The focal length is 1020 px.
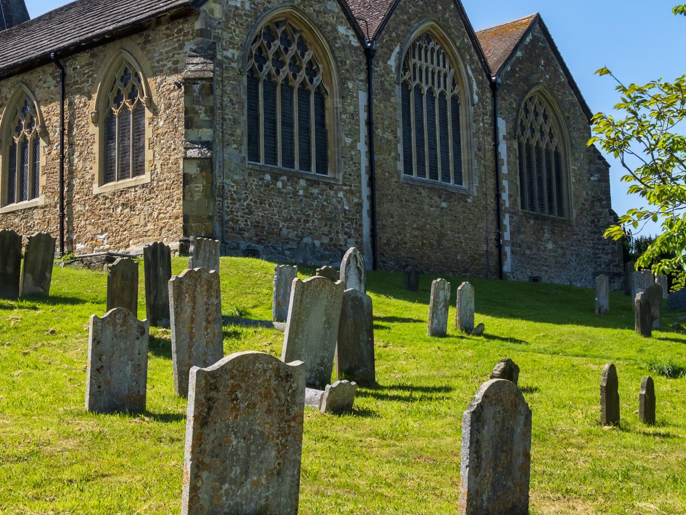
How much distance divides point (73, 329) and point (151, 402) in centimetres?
460

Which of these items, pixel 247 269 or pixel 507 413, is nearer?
pixel 507 413

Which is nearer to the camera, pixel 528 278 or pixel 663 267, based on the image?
pixel 663 267

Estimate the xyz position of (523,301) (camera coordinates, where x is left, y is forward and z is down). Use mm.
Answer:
(-3953, 22754, 944)

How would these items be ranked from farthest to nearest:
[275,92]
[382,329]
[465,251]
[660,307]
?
[465,251], [275,92], [660,307], [382,329]

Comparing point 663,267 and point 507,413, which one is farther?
point 663,267

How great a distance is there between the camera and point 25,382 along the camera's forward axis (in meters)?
10.9

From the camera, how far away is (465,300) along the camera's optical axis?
16.6 metres

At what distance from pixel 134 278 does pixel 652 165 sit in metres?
7.12

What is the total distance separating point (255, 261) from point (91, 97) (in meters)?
6.91

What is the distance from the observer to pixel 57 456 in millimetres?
7841

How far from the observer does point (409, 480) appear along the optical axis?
787 centimetres

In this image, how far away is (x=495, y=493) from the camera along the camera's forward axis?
6.93 meters

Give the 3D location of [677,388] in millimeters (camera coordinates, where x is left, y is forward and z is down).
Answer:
(-4021, 12654, 1563)

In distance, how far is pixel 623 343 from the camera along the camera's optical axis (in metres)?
16.5

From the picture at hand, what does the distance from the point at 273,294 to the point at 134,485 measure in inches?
360

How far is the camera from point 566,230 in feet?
105

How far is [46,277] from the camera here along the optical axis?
17392mm

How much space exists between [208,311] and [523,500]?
485cm

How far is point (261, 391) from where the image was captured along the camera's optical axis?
5.88 meters

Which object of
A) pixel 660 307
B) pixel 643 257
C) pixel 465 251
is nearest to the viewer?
pixel 643 257

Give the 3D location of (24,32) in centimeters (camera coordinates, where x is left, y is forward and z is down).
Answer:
(949, 2948, -667)

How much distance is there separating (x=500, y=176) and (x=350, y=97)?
253 inches
